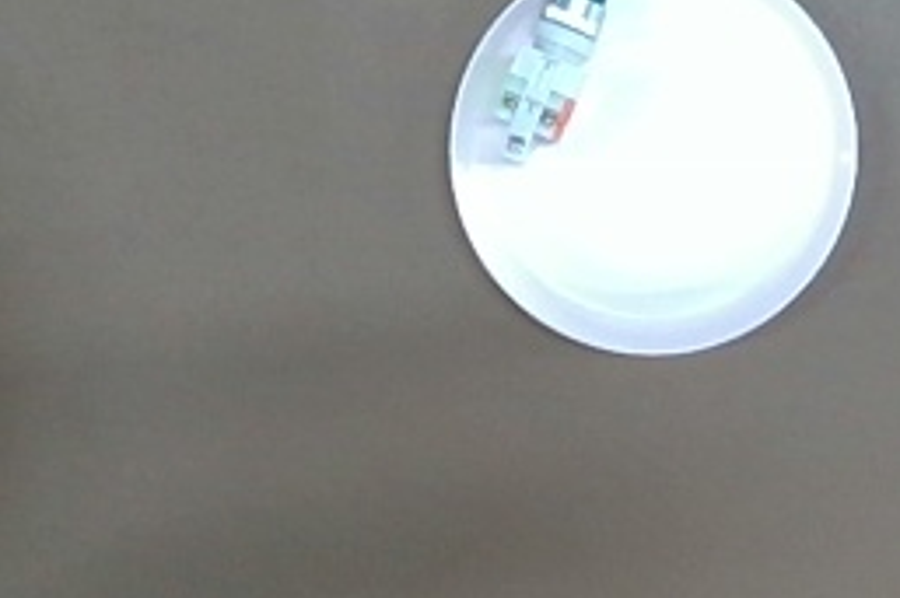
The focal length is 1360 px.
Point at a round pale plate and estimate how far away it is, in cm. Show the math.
Position in the image: (677, 218)
Edges: (450, 150), (856, 150)
Apparent size = 856 - 450 = 406 px
Physical size ≈ 18.5 cm
Distance = focal length · physical size / apparent size = 1360 · 18.5 / 406 = 62.0 cm
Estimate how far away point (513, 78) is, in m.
0.591
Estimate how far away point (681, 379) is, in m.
0.644
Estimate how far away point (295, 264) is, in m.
0.640
